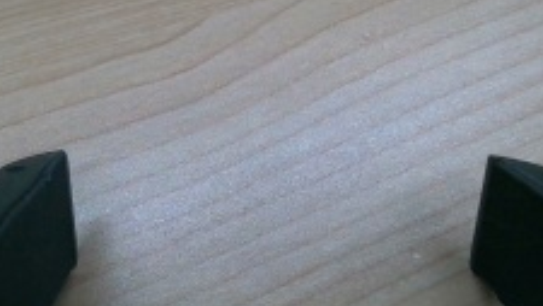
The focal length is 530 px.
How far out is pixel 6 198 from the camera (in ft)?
0.234

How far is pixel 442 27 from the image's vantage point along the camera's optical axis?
0.461 ft

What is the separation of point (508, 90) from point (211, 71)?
73 millimetres

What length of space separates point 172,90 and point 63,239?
5.1 centimetres

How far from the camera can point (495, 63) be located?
0.136m

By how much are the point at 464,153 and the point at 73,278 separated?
0.090 m

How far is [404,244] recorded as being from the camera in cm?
11.3

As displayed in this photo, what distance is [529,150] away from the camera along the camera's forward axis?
0.412 ft

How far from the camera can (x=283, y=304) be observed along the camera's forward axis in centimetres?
10.5

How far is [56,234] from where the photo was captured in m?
0.082

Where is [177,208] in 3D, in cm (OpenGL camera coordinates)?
(-2.1, -1.2, -11.2)

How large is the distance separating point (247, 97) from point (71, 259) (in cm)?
5.5

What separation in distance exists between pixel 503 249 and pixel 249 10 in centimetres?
8.5

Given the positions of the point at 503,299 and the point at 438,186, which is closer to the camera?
the point at 503,299

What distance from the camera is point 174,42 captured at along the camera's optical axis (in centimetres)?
13.2

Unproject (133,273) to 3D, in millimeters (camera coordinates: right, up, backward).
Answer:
(-28, -25, -105)

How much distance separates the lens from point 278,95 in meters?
0.127

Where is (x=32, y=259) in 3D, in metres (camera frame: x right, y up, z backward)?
(-0.035, -0.016, -0.075)

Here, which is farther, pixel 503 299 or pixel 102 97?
pixel 102 97

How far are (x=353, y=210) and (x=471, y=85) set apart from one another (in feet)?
0.150

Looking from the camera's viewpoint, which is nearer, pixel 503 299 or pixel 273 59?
pixel 503 299
